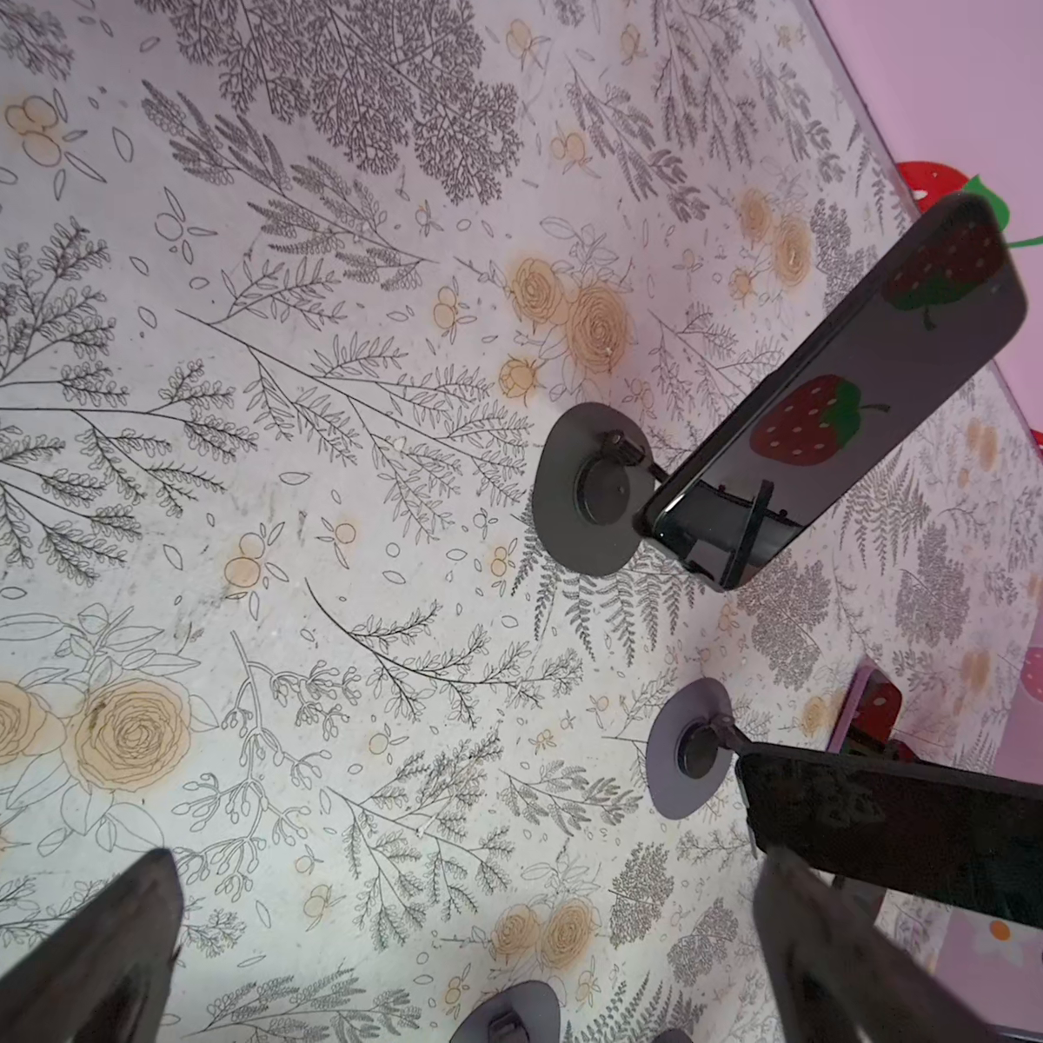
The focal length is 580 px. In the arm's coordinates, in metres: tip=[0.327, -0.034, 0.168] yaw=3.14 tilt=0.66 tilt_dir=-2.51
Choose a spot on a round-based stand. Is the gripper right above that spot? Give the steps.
Round-based stand: at (689, 762)
Spot straight below the gripper: (265, 646)
Offset right in the image ≈ 0.241 m
Offset up in the image ≈ -0.103 m
Image right, in the arm's axes = (cos(yaw), sin(yaw)) = (cos(3.14), sin(3.14)) = (-1.000, 0.002)
Image up, in the arm's axes = (-sin(yaw), cos(yaw)) = (-0.002, -1.000)
Move = offset right × image right + offset up × image up = 0.241 × (-1.000, 0.002) + (-0.103) × (-0.002, -1.000) = (-0.241, 0.103) m
New position = tip + move = (0.327, -0.034) + (-0.241, 0.103) = (0.086, 0.069) m
Length of the move = √((-0.241)² + 0.103²) = 0.262 m
Lined up (within 0.02 m)? 0.262 ≥ 0.02, so no
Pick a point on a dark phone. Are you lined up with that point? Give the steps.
Dark phone: at (939, 306)
Spot straight below the gripper: (265, 646)
Offset right in the image ≈ 0.202 m
Offset up in the image ≈ 0.114 m
Image right, in the arm's axes = (cos(yaw), sin(yaw)) = (cos(3.14), sin(3.14)) = (-1.000, 0.002)
Image up, in the arm's axes = (-sin(yaw), cos(yaw)) = (-0.002, -1.000)
Move = offset right × image right + offset up × image up = 0.202 × (-1.000, 0.002) + 0.114 × (-0.002, -1.000) = (-0.202, -0.114) m
New position = tip + move = (0.327, -0.034) + (-0.202, -0.114) = (0.125, -0.148) m
Length of the move = √((-0.202)² + (-0.114)²) = 0.232 m
Lined up (within 0.02 m)? 0.232 ≥ 0.02, so no
